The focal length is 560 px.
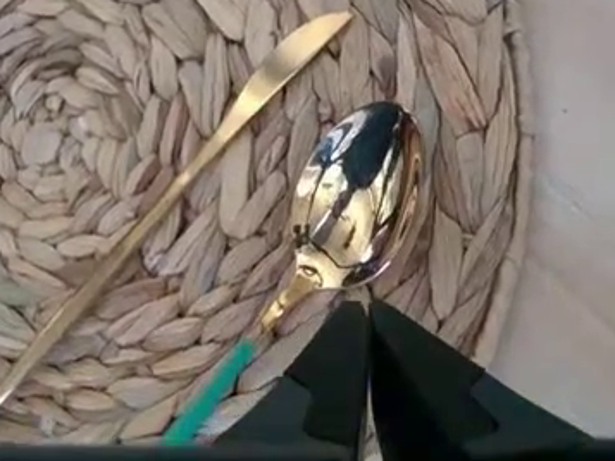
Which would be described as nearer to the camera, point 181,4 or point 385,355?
point 385,355

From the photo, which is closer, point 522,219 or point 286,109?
point 522,219

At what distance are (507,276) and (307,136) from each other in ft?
0.27

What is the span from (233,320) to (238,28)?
4.30 inches

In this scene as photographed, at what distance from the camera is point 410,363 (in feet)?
0.25

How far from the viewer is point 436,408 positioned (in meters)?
0.07

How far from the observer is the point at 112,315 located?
22.0 centimetres

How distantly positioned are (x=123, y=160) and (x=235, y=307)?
0.08 m

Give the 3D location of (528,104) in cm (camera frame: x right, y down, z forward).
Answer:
(7.2, -4.1, 18.2)

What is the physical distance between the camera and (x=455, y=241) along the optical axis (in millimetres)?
177

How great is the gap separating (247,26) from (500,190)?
0.11m

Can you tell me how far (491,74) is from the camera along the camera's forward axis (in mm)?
182

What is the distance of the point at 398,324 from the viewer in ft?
0.30

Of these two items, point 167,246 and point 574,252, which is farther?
point 167,246

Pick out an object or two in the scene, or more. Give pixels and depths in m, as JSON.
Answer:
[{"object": "spoon", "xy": [355, 196], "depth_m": 0.161}]

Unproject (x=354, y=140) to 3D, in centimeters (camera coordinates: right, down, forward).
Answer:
(1.4, -2.6, 16.1)

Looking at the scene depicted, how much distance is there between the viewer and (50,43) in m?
0.24

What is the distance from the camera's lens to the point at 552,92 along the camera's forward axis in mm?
186
